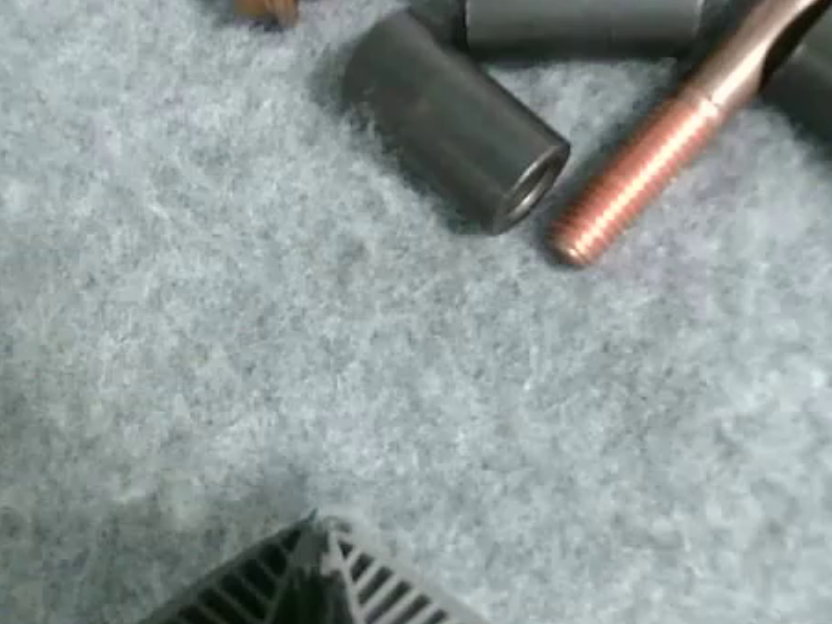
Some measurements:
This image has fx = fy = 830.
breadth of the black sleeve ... 1.8 centimetres
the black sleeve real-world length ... 3.7 centimetres
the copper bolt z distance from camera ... 12.0 centimetres
